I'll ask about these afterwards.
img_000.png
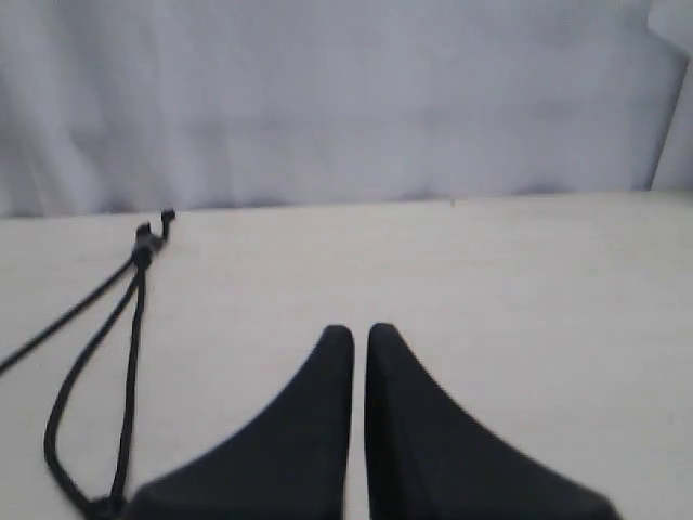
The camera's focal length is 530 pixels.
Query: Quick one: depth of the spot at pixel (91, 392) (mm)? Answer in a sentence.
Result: The camera is 430 millimetres from the spot at pixel (91, 392).
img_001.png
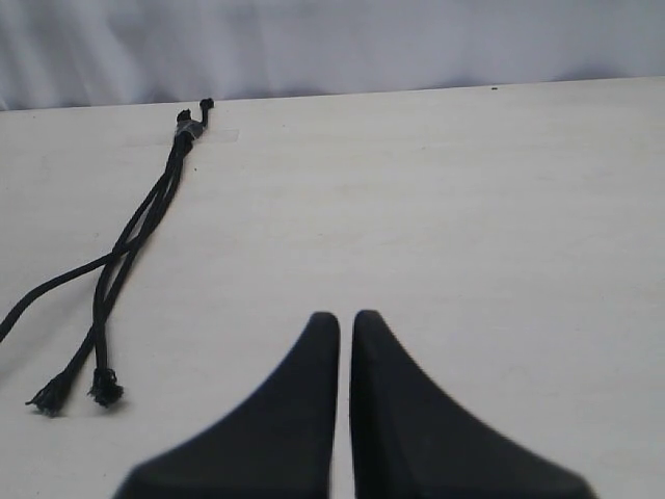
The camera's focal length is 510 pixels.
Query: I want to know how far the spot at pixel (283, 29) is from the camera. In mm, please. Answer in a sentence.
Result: The spot at pixel (283, 29) sits about 659 millimetres away.
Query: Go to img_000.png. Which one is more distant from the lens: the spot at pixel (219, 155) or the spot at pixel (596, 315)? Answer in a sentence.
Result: The spot at pixel (219, 155) sits farther back.
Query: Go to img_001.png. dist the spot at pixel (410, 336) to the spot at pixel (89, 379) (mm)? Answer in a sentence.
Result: I'd say 215 millimetres.
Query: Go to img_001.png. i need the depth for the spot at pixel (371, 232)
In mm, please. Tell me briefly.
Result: Depth: 445 millimetres.
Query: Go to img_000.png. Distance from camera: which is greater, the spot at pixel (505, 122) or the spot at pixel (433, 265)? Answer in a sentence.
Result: It would be the spot at pixel (505, 122).
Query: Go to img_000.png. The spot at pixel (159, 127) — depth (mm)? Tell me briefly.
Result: Close to 687 millimetres.
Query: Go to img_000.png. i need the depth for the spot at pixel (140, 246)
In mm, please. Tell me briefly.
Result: Looks like 615 millimetres.
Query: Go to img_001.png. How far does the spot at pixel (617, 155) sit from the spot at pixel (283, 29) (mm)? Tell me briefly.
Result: 418 millimetres
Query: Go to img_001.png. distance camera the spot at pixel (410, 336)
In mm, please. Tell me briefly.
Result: Close to 348 millimetres.
